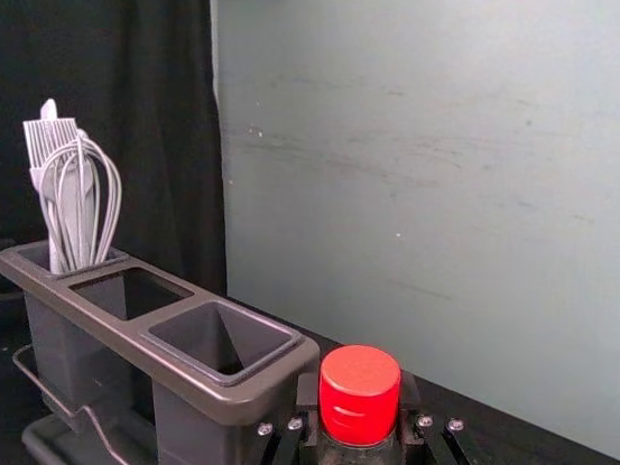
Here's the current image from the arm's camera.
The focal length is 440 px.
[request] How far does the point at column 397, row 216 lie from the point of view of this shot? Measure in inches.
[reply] 29.7 inches
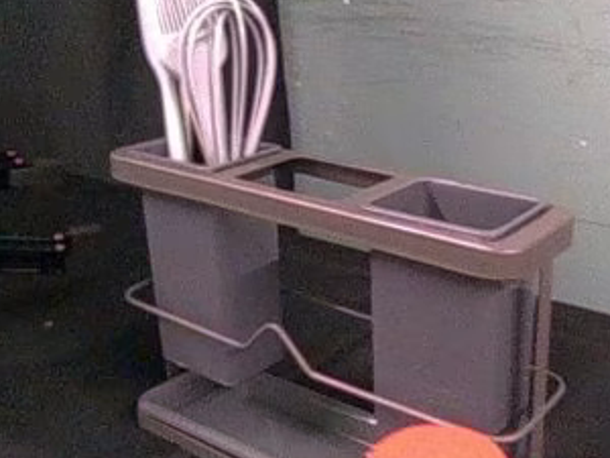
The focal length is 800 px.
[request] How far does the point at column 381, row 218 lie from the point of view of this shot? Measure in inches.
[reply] 12.4 inches
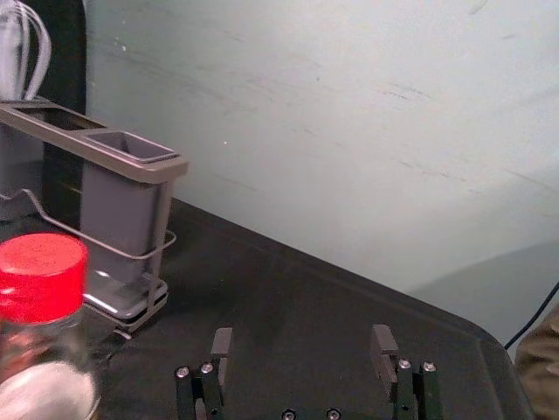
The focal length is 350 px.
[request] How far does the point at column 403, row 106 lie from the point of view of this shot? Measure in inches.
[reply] 28.0 inches
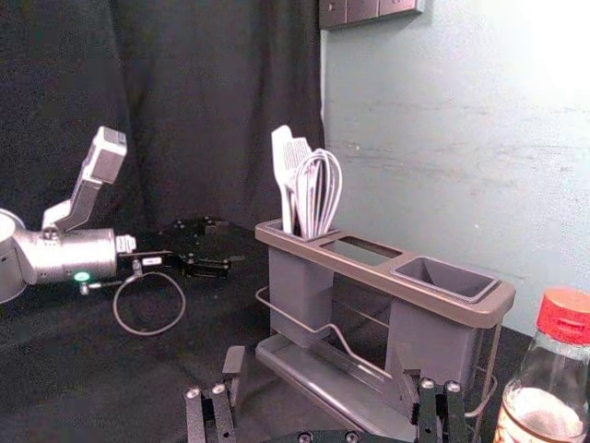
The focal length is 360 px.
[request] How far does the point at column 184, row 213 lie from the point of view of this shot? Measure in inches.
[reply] 35.8 inches
